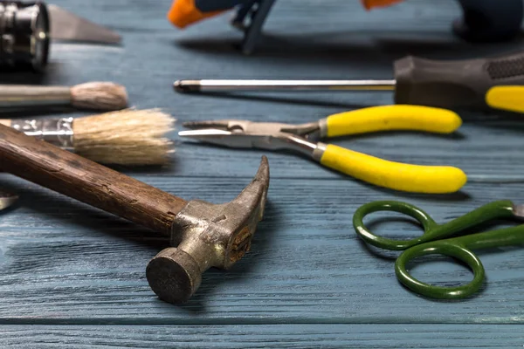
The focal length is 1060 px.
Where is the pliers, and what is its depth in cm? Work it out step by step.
Position in the image: (341, 154)
Opposite edges: (178, 133), (464, 173)
Size in the image = √((464 − 178)² + (173 − 133)²) = 289 px
Real size ≈ 12.7 cm
Distance = focal length × real size ÷ size in the image = 1060 × 12.7 ÷ 289 = 46.6 cm
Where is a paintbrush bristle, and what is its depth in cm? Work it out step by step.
Position in the image: (125, 137)
Opposite edges: (74, 137), (168, 139)
Size in the image = √((168 − 74)² + (139 − 137)²) = 94 px
Real size ≈ 4.0 cm
Distance = focal length × real size ÷ size in the image = 1060 × 4.0 ÷ 94 = 45.1 cm
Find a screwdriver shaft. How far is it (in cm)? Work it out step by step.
Position in the image: (280, 85)
Opposite edges: (174, 85), (394, 85)
Size in the image = 394 − 174 = 220 px
Real size ≈ 10.6 cm
Distance = focal length × real size ÷ size in the image = 1060 × 10.6 ÷ 220 = 51.1 cm
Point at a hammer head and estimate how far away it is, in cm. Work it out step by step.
Position in the image: (207, 240)
Opposite edges: (155, 292), (268, 181)
Size in the image = √((268 − 155)² + (292 − 181)²) = 158 px
Real size ≈ 5.8 cm
Distance = focal length × real size ÷ size in the image = 1060 × 5.8 ÷ 158 = 38.9 cm
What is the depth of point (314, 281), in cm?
39.7
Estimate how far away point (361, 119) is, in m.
0.475
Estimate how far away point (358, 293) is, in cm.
39.3
